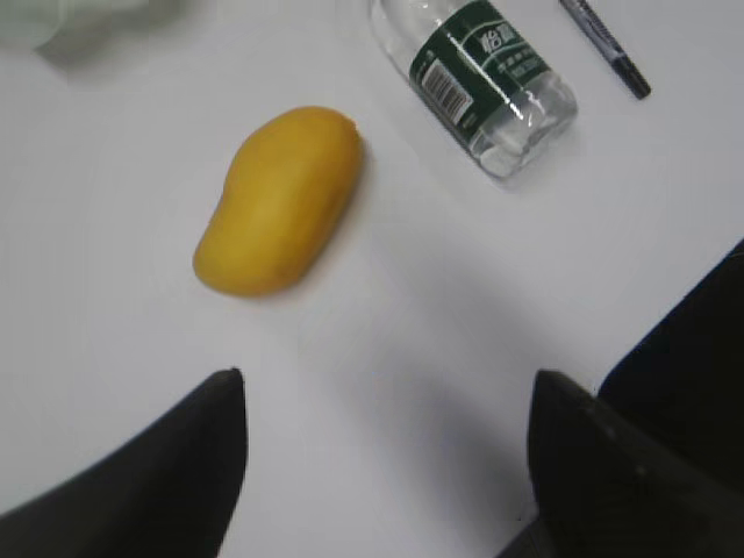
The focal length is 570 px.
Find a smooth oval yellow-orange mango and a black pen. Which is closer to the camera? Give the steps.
Smooth oval yellow-orange mango: pixel (293, 174), depth ≈ 29.5 cm
Black pen: pixel (598, 35), depth ≈ 33.9 cm
Depths: 29.5 < 33.9
Answer: smooth oval yellow-orange mango
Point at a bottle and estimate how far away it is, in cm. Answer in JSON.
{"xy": [486, 84], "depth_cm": 29.2}
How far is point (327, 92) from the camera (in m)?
0.355
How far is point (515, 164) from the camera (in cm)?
31.3
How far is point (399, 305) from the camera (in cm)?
33.5
